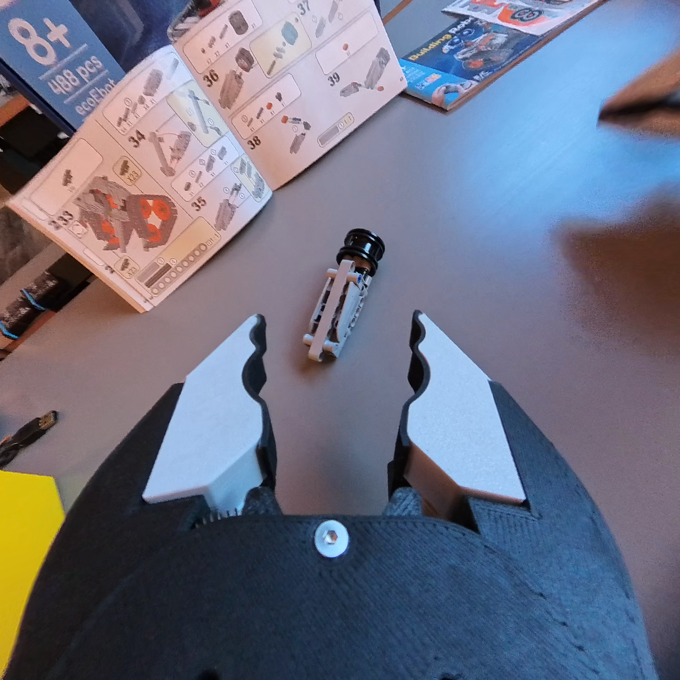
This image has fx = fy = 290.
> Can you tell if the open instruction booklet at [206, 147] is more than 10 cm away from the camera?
yes
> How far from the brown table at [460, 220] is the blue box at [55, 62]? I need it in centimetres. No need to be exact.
31 cm
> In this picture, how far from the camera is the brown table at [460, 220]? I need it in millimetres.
211 mm
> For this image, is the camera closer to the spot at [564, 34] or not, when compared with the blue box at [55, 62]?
no
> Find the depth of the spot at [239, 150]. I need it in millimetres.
268 mm
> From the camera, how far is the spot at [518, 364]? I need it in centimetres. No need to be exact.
16 cm
